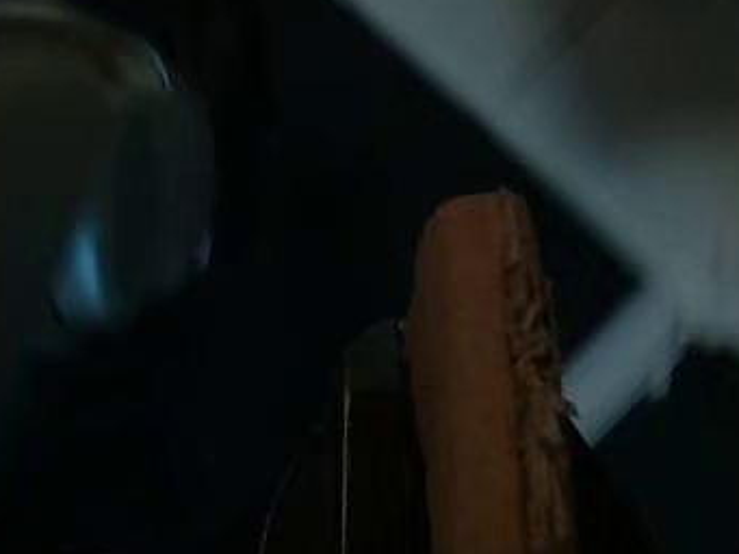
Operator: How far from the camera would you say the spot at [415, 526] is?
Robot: ~74 mm
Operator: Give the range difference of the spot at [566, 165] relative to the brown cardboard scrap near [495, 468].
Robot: ~617 mm
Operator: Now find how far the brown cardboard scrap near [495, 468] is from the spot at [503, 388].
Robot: ~7 mm
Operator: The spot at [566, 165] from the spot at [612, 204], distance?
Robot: ~48 mm
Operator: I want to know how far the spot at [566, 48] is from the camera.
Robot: ~665 mm
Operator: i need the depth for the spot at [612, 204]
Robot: ~667 mm
